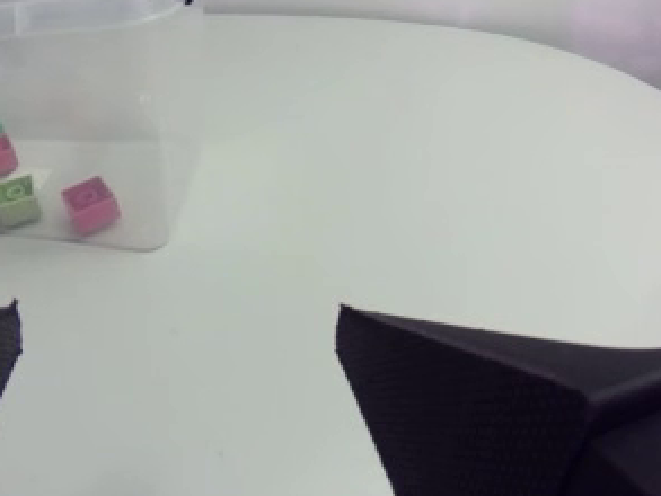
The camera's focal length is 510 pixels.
Tell me the distance from the camera to the spot at pixel <348, 242>. (in m)
Answer: approx. 0.345 m
In terms of distance from the camera, by what margin does the spot at pixel <533, 19> exceed the spot at pixel <447, 107>? (in m)
Answer: approx. 0.177 m
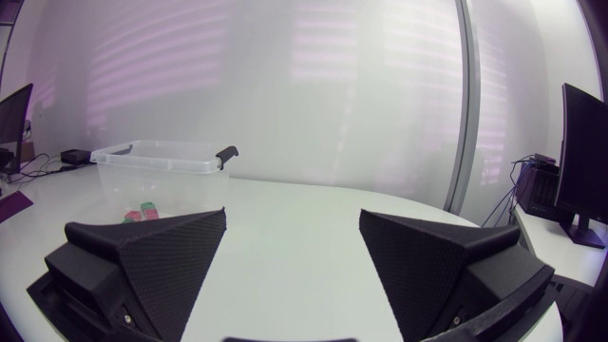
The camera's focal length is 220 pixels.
Tell me the distance from the camera to the spot at pixel <213, 223>. (in m)
Answer: approx. 0.086 m
In terms of distance from the camera, by what margin does the spot at pixel <352, 136> exceed the spot at pixel <285, 298>? (in m)
Answer: approx. 0.518 m
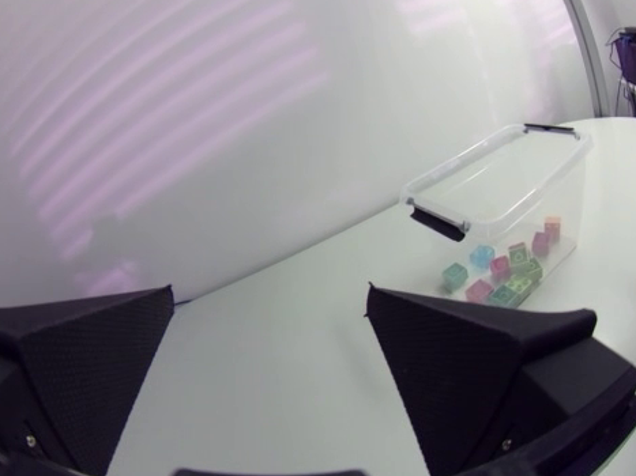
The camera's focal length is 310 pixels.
Tell me the distance from the camera to the spot at pixel <286, 309>. (in m)
Answer: approx. 0.603 m
